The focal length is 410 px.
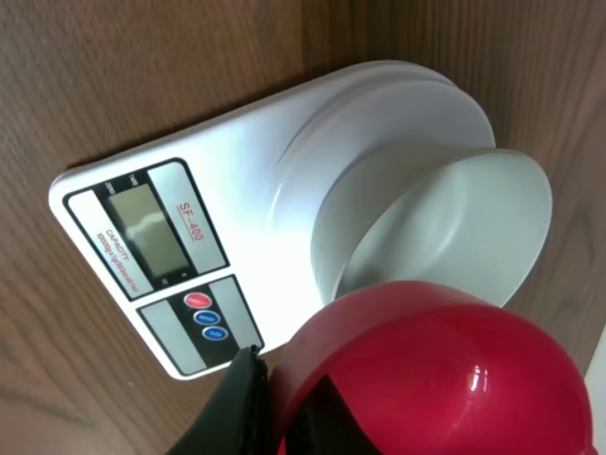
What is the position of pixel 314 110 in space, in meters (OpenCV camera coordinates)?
(0.005, -0.053, 0.187)

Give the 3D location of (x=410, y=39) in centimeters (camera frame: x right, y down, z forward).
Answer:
(5.6, -9.7, 21.6)

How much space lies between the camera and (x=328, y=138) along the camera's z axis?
179mm

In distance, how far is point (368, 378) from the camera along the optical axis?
0.345 feet

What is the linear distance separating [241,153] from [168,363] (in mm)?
141

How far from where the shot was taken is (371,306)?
0.087m

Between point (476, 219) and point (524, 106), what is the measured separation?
105mm

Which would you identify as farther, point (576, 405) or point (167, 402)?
point (167, 402)

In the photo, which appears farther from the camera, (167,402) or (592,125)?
(592,125)

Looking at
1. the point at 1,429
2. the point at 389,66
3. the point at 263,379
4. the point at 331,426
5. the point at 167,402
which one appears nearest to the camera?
the point at 331,426

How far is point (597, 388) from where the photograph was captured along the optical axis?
1.969 ft

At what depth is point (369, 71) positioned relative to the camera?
0.193m

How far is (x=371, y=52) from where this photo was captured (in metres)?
0.210

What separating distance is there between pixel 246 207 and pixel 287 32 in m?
0.083

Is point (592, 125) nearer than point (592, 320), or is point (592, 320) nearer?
point (592, 125)

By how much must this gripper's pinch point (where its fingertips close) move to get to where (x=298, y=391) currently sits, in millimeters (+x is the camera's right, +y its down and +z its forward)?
(6, -5, -22)

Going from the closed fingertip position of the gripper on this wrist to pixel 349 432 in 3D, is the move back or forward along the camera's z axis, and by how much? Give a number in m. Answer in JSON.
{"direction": "back", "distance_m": 0.035}

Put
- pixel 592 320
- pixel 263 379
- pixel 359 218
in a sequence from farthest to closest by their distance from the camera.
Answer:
pixel 592 320 > pixel 359 218 > pixel 263 379

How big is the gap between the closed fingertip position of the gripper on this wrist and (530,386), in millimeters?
62

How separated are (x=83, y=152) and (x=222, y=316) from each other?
0.377 feet

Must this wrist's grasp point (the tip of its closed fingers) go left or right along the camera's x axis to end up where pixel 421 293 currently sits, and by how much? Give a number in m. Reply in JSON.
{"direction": "right", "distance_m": 0.031}

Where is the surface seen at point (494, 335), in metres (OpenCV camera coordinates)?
(0.045, 0.025, 0.099)

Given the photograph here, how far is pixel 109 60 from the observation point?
162 millimetres

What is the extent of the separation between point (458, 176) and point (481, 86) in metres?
0.075

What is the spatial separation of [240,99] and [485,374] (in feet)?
0.500

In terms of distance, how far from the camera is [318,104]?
187 mm

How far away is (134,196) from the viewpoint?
17.8cm
